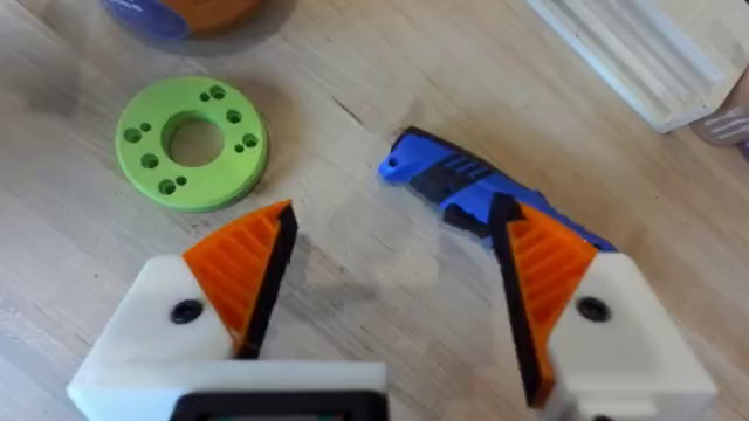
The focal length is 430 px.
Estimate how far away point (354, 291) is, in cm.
29.4
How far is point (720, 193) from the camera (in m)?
0.39
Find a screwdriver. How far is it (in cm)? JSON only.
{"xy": [480, 195], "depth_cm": 27.7}
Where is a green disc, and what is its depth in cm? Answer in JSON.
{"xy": [192, 142], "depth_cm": 28.9}
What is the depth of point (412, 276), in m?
0.31
